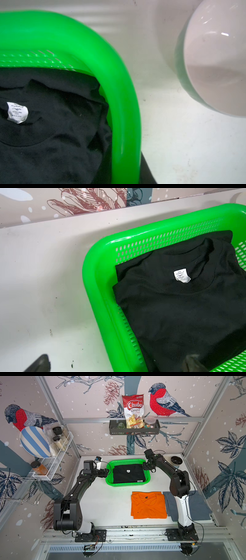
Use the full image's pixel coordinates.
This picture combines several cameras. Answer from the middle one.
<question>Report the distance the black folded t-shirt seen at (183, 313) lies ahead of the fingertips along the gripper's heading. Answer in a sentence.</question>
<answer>Along where the gripper points, the separation between its tips and the black folded t-shirt seen at (183, 313) is 139 millimeters.</answer>
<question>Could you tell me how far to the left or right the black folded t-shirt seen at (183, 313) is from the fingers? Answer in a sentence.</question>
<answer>Centering the tool tip on the black folded t-shirt seen at (183, 313) calls for a sideways translation of 111 millimeters right.</answer>
